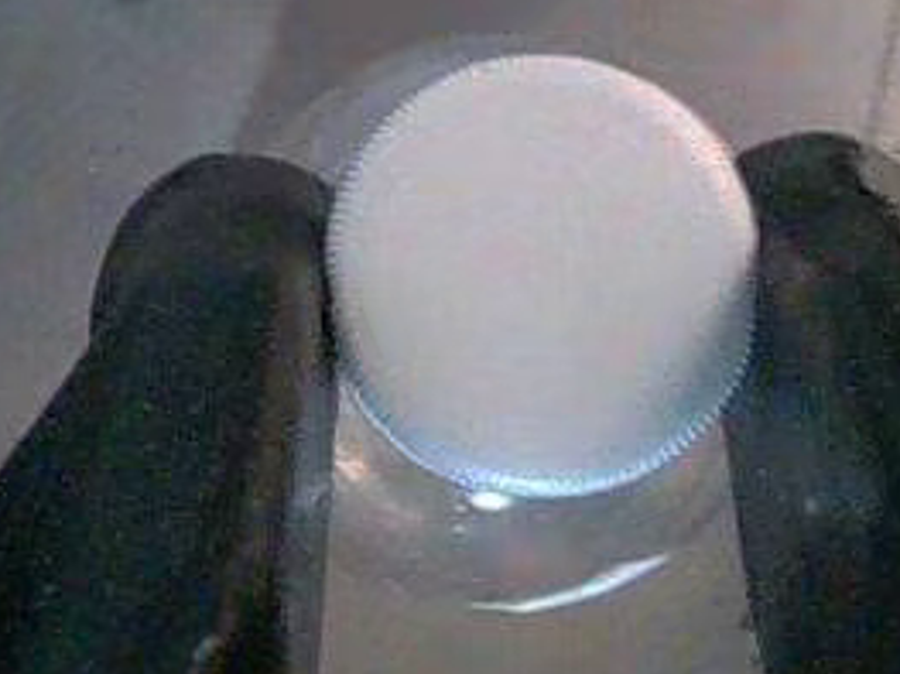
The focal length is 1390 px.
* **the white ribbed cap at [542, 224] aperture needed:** 3 centimetres
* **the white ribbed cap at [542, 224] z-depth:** 9 centimetres
